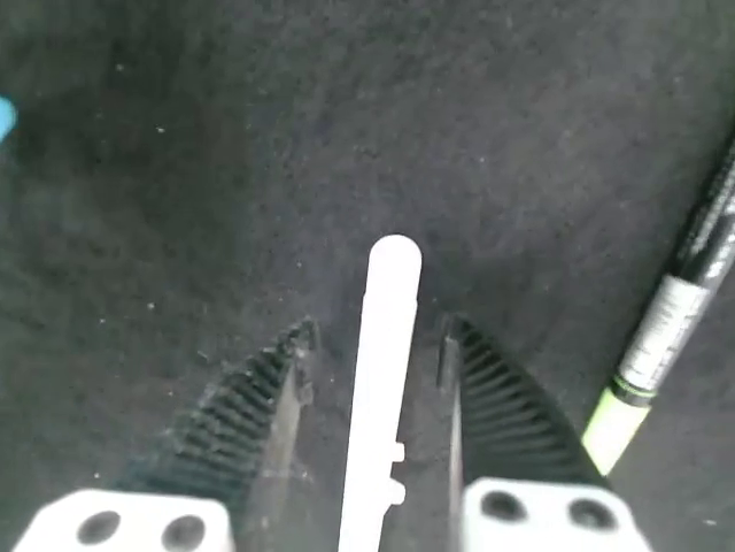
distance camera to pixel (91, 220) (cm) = 13.1
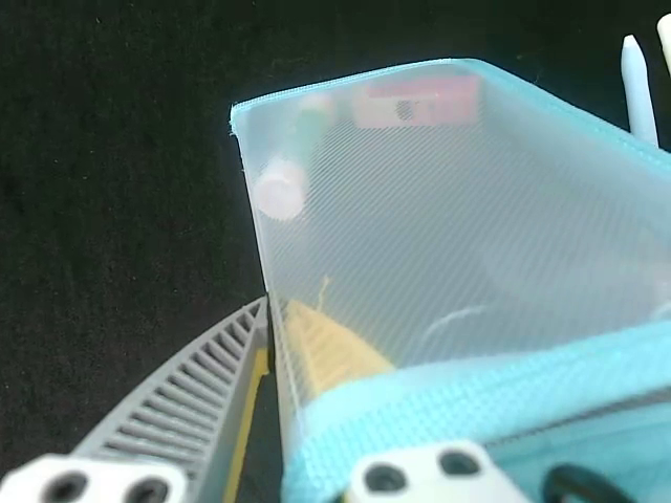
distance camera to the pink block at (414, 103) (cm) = 22.3
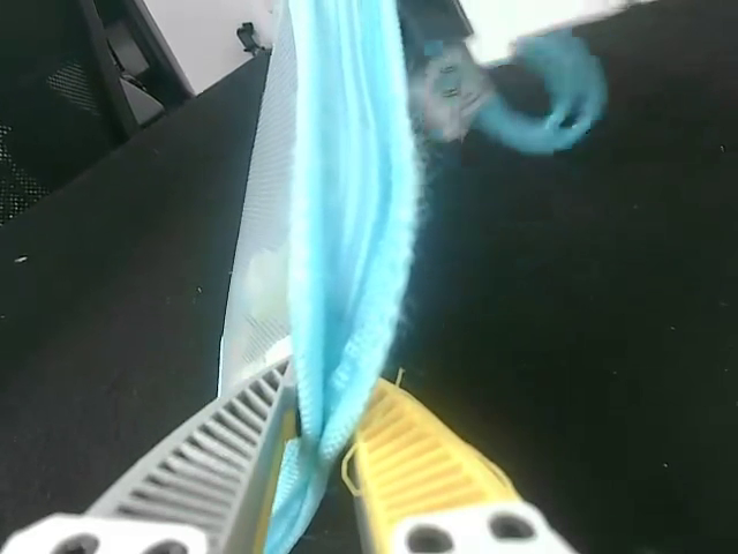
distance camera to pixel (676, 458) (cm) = 22.3
